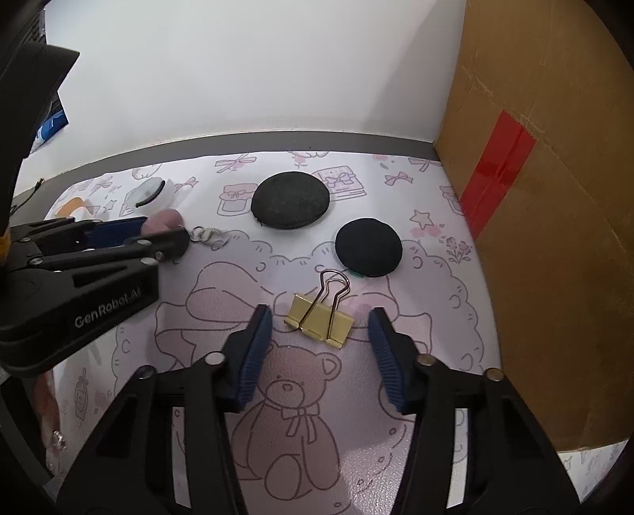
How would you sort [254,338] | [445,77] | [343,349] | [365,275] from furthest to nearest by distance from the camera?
[445,77]
[365,275]
[343,349]
[254,338]

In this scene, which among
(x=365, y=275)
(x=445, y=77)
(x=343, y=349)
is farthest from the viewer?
(x=445, y=77)

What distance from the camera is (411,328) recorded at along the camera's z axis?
0.123 m

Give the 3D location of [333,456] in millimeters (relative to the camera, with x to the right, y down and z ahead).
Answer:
(7, 97, 84)

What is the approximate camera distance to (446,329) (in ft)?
0.400

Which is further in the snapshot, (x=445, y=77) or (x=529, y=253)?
(x=445, y=77)

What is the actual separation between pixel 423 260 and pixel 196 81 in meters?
0.276

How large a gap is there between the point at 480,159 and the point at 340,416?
0.189 metres

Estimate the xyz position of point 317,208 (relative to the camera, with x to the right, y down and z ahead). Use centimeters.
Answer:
(-0.1, -2.7, 15.9)

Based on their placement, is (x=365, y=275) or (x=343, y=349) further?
(x=365, y=275)

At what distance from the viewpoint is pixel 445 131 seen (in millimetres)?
201

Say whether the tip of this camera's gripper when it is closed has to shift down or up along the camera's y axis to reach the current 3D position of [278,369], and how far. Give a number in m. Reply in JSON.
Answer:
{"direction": "down", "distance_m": 0.023}

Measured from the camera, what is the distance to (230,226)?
0.164 meters

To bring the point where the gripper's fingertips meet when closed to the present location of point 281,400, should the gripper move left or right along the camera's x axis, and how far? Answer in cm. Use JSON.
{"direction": "left", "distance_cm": 1.9}

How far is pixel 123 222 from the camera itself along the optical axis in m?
0.128

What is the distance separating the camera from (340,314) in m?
0.116

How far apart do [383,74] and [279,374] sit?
26.1cm

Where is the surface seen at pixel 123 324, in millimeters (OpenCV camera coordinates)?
(-128, 49, 116)

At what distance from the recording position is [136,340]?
0.365 ft

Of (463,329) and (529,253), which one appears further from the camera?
(463,329)

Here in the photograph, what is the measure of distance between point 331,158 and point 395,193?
6.9cm

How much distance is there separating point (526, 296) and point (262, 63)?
281mm

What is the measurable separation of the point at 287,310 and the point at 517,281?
133 mm

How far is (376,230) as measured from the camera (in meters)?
0.150

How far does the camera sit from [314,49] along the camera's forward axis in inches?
6.74

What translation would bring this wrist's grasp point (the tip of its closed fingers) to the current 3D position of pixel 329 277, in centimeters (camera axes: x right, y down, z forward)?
(0.5, -2.1, 1.2)

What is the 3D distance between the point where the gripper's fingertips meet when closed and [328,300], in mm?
11
